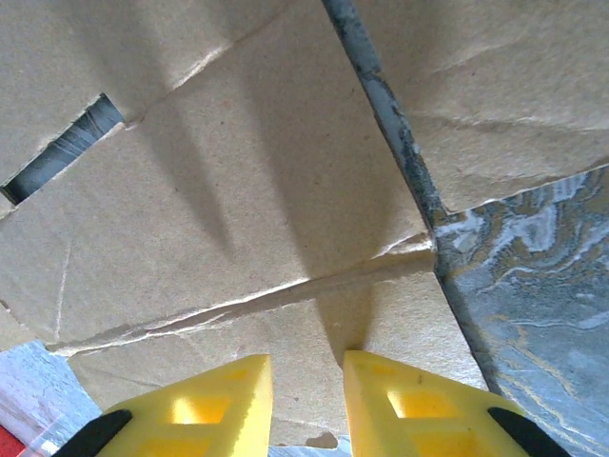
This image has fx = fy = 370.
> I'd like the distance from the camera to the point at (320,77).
6.6 centimeters or so.
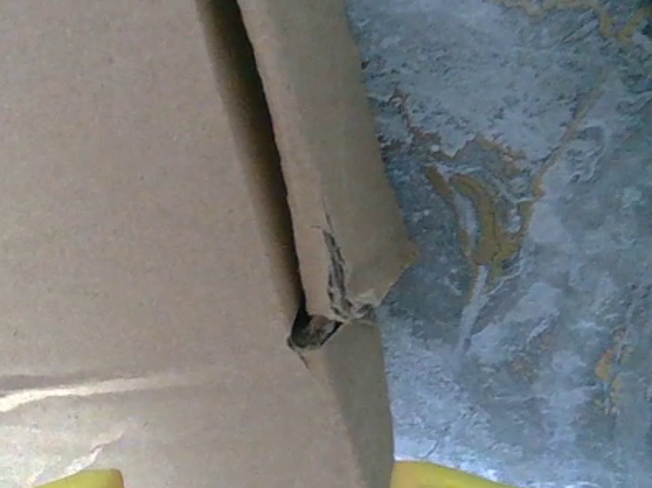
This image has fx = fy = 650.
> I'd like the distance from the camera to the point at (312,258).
11.2 centimeters or so.
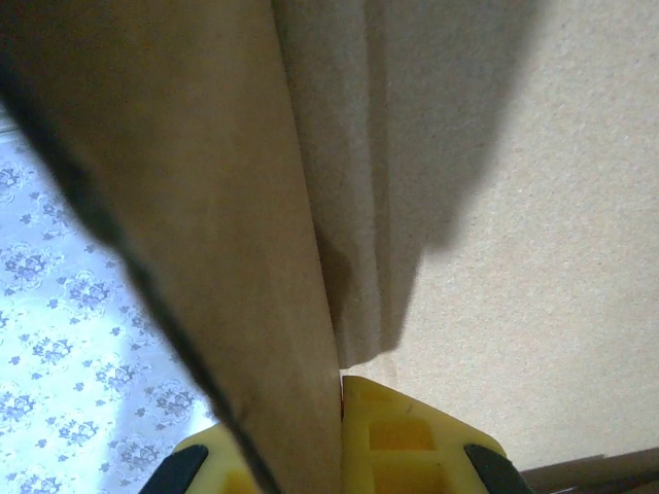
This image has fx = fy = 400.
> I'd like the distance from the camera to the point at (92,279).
53.3 centimeters or so.
